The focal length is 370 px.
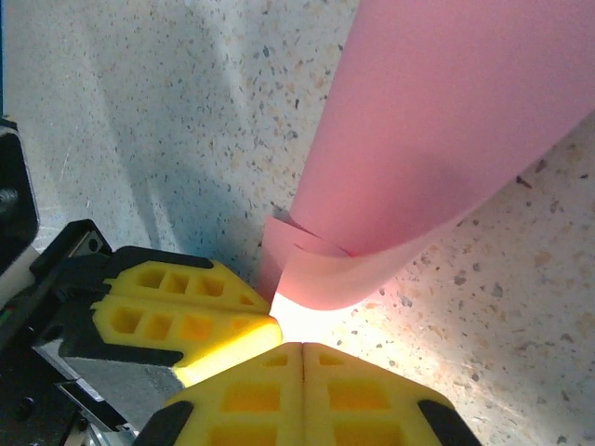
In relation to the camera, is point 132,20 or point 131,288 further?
point 132,20

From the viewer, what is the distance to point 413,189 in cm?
10.5

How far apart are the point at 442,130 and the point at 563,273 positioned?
0.152ft

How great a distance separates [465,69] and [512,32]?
12mm

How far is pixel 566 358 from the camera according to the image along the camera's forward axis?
0.09m

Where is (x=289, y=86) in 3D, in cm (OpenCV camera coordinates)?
(-0.4, -5.5, 14.2)

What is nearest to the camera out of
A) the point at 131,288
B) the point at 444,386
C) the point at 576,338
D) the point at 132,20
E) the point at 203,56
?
the point at 576,338

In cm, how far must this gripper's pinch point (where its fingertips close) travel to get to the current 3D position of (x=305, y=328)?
4.9

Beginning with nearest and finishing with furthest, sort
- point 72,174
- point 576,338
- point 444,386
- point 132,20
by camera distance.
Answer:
point 576,338 < point 444,386 < point 132,20 < point 72,174

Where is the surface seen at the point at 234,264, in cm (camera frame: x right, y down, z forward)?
(-3.0, 1.8, 17.0)

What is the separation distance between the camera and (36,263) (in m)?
0.15

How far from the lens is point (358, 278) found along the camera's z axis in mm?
120

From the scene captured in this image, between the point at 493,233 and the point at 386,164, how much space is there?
0.116 ft

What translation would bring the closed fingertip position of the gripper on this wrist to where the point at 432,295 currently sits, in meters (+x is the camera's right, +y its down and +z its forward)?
(0.038, -0.014, 0.015)

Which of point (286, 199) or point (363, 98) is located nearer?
point (363, 98)

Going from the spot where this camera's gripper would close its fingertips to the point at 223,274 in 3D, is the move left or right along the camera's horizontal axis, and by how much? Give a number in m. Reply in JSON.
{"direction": "left", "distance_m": 0.031}

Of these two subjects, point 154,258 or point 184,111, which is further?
point 184,111

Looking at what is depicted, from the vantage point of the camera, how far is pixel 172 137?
0.20m

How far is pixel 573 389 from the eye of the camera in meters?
0.09

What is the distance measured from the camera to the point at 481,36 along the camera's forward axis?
0.09m

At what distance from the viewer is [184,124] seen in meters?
0.19

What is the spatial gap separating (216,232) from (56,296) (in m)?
0.07

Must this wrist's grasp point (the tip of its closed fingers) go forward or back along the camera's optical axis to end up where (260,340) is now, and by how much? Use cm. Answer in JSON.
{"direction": "forward", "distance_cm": 3.6}

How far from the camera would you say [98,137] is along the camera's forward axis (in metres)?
0.27

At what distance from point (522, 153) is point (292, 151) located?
8.0cm

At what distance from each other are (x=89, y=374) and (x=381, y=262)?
0.10 m

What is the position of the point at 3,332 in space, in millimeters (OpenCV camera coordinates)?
(-94, 33, 114)
